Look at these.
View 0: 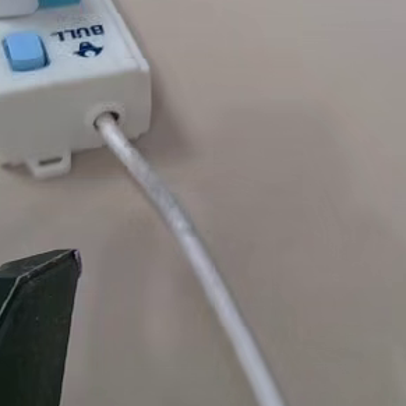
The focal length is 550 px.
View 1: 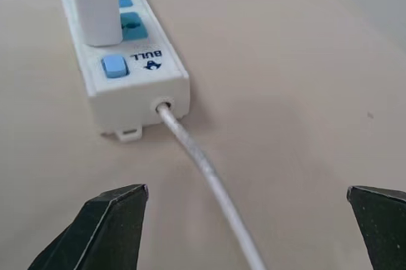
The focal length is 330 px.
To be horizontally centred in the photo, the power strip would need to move right.
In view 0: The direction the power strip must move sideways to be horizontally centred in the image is right.
